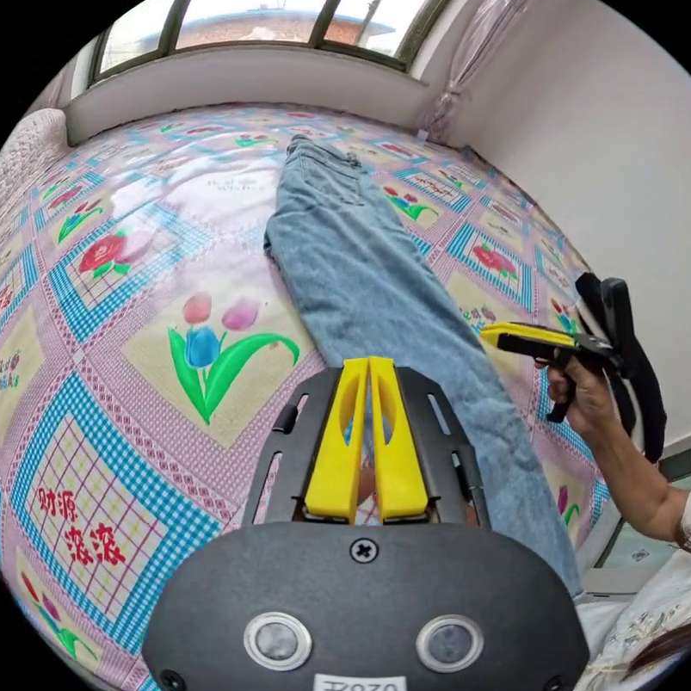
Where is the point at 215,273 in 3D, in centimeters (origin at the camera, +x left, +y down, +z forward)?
(17.6, -9.8, 29.8)

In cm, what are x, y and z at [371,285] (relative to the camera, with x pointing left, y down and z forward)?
(-3.4, -8.2, 32.5)

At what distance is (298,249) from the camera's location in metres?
0.34

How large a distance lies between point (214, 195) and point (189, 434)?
1.381 ft

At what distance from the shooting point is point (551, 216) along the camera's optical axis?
3.138 ft

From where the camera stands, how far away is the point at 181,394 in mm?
216

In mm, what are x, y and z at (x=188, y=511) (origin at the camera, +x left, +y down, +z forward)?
(147, 144, 163)

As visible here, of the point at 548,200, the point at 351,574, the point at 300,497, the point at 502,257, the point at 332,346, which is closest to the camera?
the point at 351,574

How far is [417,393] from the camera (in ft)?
0.32

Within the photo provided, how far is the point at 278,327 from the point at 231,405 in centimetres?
10.3

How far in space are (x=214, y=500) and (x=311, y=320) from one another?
215 millimetres

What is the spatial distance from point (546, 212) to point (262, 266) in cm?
157.1

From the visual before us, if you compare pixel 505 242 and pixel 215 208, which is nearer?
pixel 215 208

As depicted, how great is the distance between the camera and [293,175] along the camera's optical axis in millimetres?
418

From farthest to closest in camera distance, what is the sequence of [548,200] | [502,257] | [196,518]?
[548,200]
[502,257]
[196,518]

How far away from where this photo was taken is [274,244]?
33.5cm

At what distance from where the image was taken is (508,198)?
0.98m

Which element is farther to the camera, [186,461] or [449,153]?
[449,153]

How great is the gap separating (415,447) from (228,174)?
61.4 cm

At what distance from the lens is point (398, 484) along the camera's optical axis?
0.211 ft

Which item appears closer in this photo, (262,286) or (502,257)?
(262,286)

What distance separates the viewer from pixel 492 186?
3.274ft

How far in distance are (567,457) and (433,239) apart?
0.50 metres
